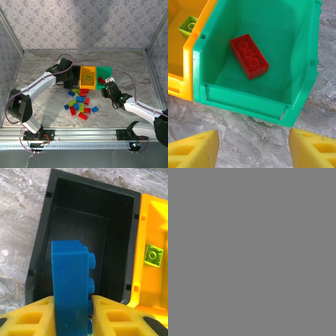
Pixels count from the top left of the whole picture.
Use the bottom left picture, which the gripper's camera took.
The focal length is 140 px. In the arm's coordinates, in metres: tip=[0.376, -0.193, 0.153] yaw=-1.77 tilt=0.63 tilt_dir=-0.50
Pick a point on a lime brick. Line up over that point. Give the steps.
Lime brick: at (153, 256)
Spot straight below the gripper: (73, 303)
Gap right in the picture ≈ 0.164 m
Gap up in the picture ≈ 0.048 m
Picture right, in the arm's axes = (cos(yaw), sin(yaw)) = (cos(-1.77), sin(-1.77)) = (-0.198, -0.980)
Picture up, in the arm's axes = (-sin(yaw), cos(yaw)) = (0.980, -0.198)
Move = gap right × picture right + gap up × picture up = 0.164 × (-0.198, -0.980) + 0.048 × (0.980, -0.198) = (0.015, -0.170) m
Target = tip + move = (0.376, -0.193) + (0.015, -0.170) = (0.391, -0.363) m
Distance to move = √(0.015² + (-0.170)²) = 0.171 m
Lined up before the move (within 0.02 m)? 0.171 ≥ 0.02, so no
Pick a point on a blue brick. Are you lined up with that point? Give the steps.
Blue brick: at (70, 273)
Spot straight below the gripper: (73, 303)
Gap right in the picture ≈ -0.007 m
Gap up in the picture ≈ 0.021 m
Picture right, in the arm's axes = (cos(yaw), sin(yaw)) = (cos(-1.77), sin(-1.77)) = (-0.198, -0.980)
Picture up, in the arm's axes = (-sin(yaw), cos(yaw)) = (0.980, -0.198)
Move = gap right × picture right + gap up × picture up = -0.007 × (-0.198, -0.980) + 0.021 × (0.980, -0.198) = (0.022, 0.003) m
Target = tip + move = (0.376, -0.193) + (0.022, 0.003) = (0.398, -0.190) m
Distance to move = √(0.022² + 0.003²) = 0.022 m
Lined up (within 0.02 m)? 0.022 ≥ 0.02, so no
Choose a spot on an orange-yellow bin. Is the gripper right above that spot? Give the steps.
Orange-yellow bin: at (140, 238)
Spot straight below the gripper: (73, 303)
Gap right in the picture ≈ 0.095 m
Gap up in the picture ≈ 0.063 m
Picture right, in the arm's axes = (cos(yaw), sin(yaw)) = (cos(-1.77), sin(-1.77)) = (-0.198, -0.980)
Picture up, in the arm's axes = (-sin(yaw), cos(yaw)) = (0.980, -0.198)
Move = gap right × picture right + gap up × picture up = 0.095 × (-0.198, -0.980) + 0.063 × (0.980, -0.198) = (0.043, -0.106) m
Target = tip + move = (0.376, -0.193) + (0.043, -0.106) = (0.419, -0.299) m
Distance to move = √(0.043² + (-0.106)²) = 0.114 m
Lined up (within 0.02 m)? 0.114 ≥ 0.02, so no
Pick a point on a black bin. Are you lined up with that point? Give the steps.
Black bin: at (42, 238)
Spot straight below the gripper: (73, 303)
Gap right in the picture ≈ -0.023 m
Gap up in the picture ≈ 0.059 m
Picture right, in the arm's axes = (cos(yaw), sin(yaw)) = (cos(-1.77), sin(-1.77)) = (-0.198, -0.980)
Picture up, in the arm's axes = (-sin(yaw), cos(yaw)) = (0.980, -0.198)
Move = gap right × picture right + gap up × picture up = -0.023 × (-0.198, -0.980) + 0.059 × (0.980, -0.198) = (0.062, 0.011) m
Target = tip + move = (0.376, -0.193) + (0.062, 0.011) = (0.438, -0.182) m
Distance to move = √(0.062² + 0.011²) = 0.063 m
Lined up (within 0.02 m)? 0.063 ≥ 0.02, so no
